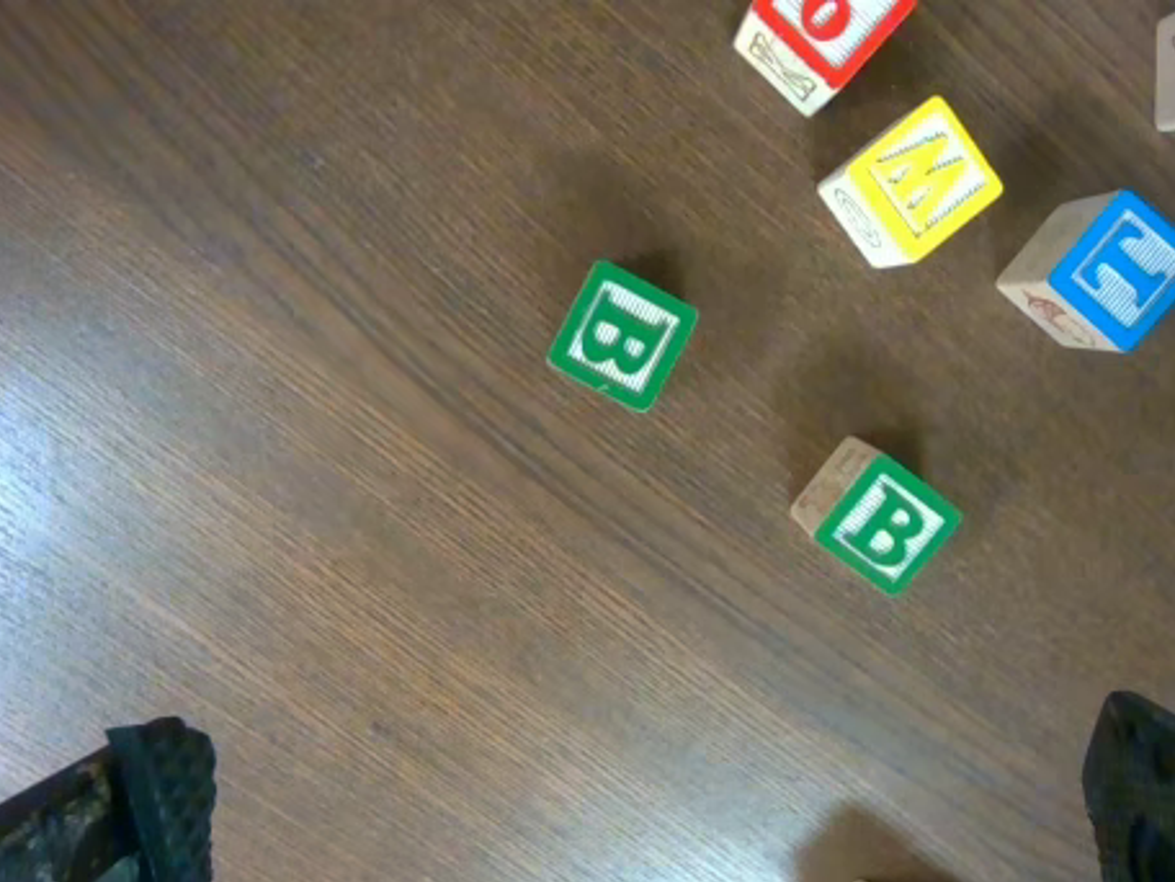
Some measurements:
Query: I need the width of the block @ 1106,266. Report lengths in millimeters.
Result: 40
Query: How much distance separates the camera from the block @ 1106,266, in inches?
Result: 8.4
